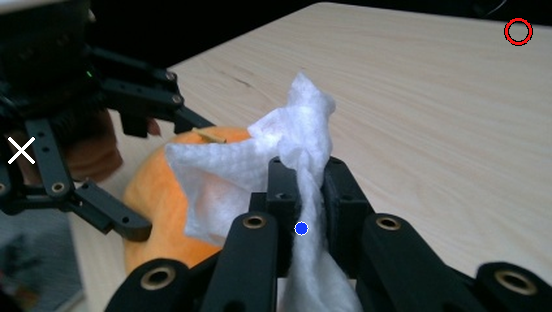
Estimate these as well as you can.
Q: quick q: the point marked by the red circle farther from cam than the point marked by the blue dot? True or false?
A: True.
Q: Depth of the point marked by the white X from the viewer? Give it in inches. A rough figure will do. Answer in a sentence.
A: The point marked by the white X sits 6 inches from the camera.
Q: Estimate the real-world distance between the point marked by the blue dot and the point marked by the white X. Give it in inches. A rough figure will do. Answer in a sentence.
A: The distance separating the point marked by the blue dot and the point marked by the white X is roughly 7 inches.
